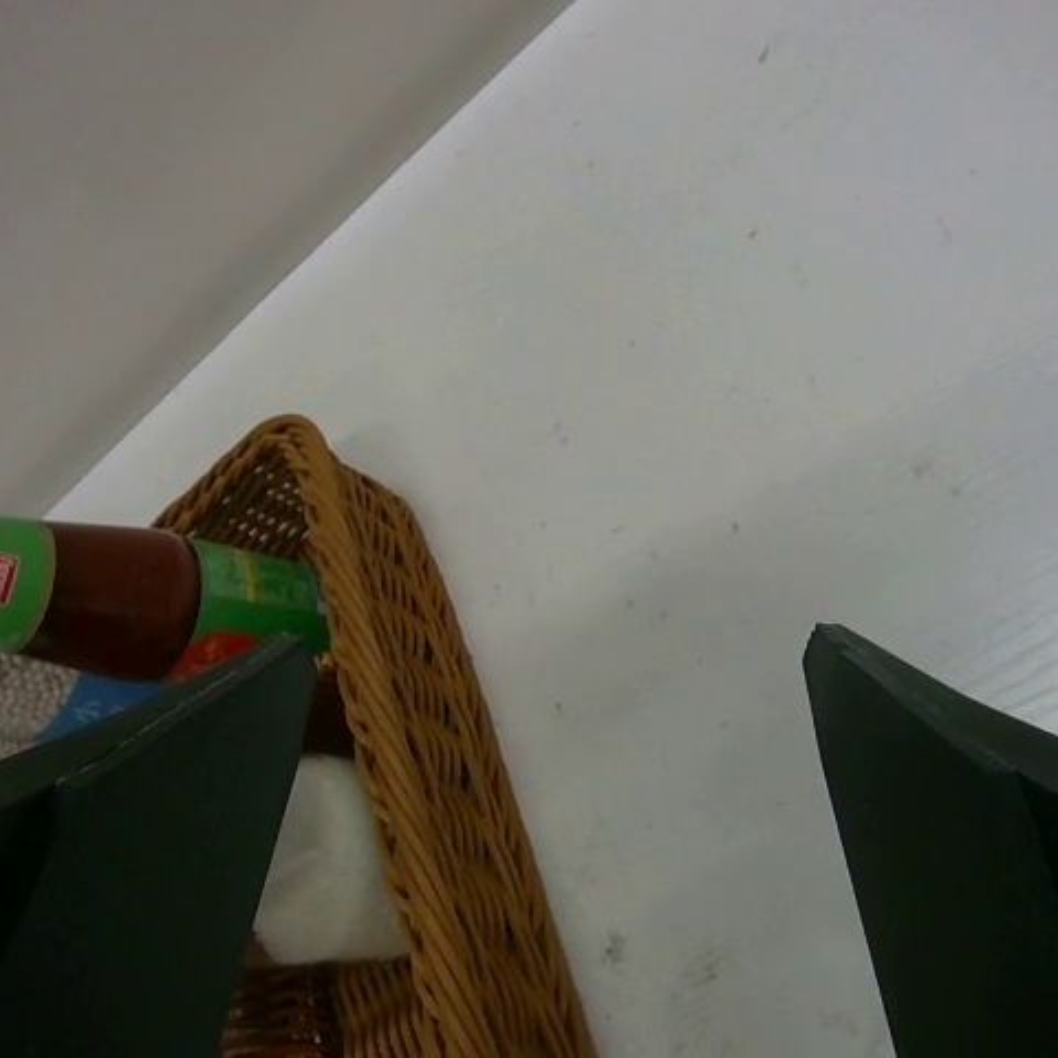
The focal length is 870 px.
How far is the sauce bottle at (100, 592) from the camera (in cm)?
28.0
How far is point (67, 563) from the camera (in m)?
0.26
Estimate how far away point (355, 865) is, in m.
0.25
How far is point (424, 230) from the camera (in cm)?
45.8
